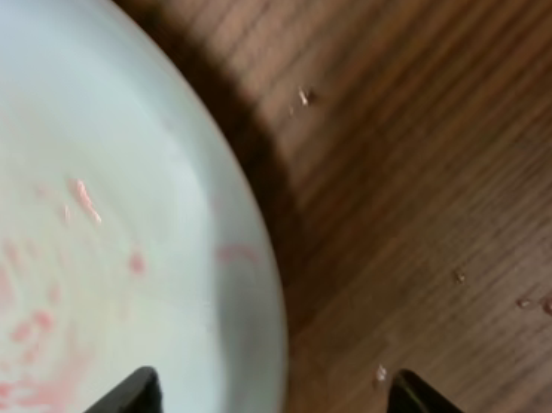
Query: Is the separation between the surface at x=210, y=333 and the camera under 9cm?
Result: No.
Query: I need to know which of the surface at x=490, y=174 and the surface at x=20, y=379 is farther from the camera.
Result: The surface at x=20, y=379.
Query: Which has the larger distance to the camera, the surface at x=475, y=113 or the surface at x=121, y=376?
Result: The surface at x=121, y=376.
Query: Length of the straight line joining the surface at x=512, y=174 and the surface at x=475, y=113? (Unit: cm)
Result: 1.6cm.
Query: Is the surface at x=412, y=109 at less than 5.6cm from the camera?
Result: No.
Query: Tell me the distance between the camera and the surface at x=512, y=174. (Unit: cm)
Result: 10.8cm.
